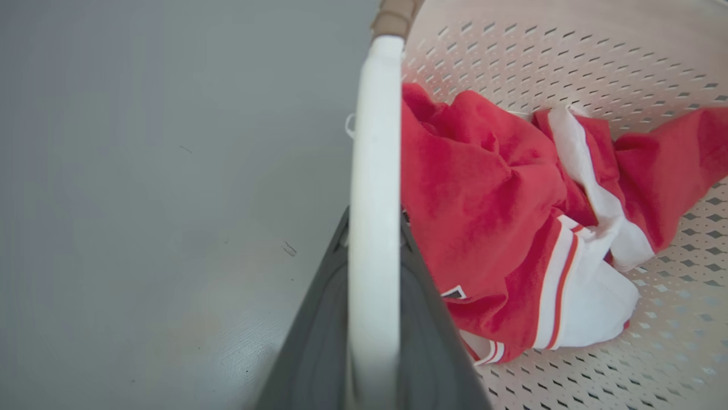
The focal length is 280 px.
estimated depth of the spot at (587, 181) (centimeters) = 19.3
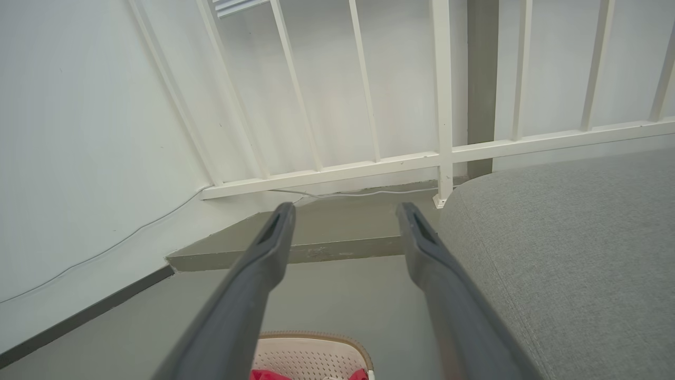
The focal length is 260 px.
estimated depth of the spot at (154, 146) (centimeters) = 82.7
